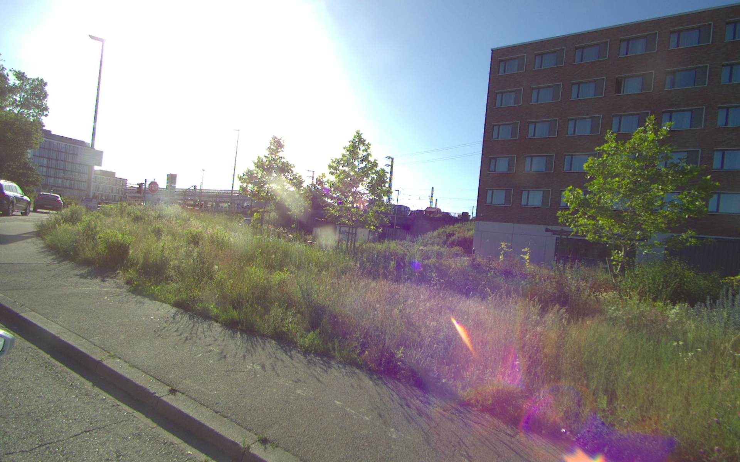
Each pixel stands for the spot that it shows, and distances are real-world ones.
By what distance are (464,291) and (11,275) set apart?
8.57m

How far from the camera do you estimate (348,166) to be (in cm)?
1659

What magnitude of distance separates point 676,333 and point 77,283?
10.1 metres

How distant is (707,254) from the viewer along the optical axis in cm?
2187

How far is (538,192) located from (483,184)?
4961 mm

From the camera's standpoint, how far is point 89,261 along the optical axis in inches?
326

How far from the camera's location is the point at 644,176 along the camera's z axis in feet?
33.2

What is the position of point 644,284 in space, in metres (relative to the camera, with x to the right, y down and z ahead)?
(7.13, 1.09, 9.93)

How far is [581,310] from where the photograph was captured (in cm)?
712

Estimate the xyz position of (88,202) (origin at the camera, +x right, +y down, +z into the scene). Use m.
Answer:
(-13.63, -1.79, 18.29)

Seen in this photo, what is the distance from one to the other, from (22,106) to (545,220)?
74.4 metres

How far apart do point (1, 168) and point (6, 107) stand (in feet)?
29.3

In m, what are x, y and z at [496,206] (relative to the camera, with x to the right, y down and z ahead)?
(11.72, -3.16, 35.75)

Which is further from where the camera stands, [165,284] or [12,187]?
[12,187]

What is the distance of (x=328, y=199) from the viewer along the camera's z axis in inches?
635

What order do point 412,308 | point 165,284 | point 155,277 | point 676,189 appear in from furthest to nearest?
1. point 676,189
2. point 155,277
3. point 165,284
4. point 412,308

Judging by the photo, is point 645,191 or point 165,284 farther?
point 645,191

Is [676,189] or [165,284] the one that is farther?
[676,189]

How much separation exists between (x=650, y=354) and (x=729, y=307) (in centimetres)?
508

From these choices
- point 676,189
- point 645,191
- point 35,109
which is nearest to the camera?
point 645,191

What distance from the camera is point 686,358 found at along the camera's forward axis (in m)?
4.79

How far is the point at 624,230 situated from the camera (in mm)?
10552

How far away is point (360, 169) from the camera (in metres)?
16.0
